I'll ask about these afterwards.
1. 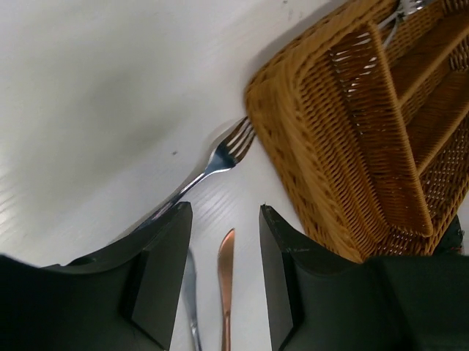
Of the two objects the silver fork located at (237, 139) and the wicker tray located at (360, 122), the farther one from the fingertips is the wicker tray.
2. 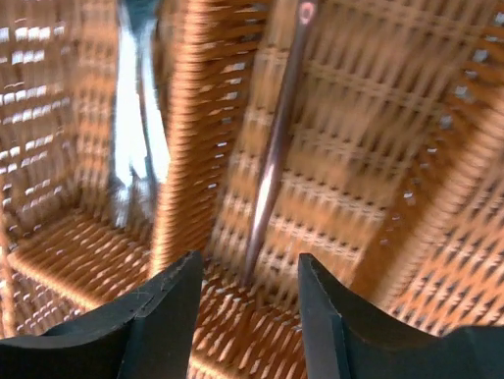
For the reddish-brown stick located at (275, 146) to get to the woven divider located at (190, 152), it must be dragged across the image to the left.
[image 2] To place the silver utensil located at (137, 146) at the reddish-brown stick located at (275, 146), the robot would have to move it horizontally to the right in the image.
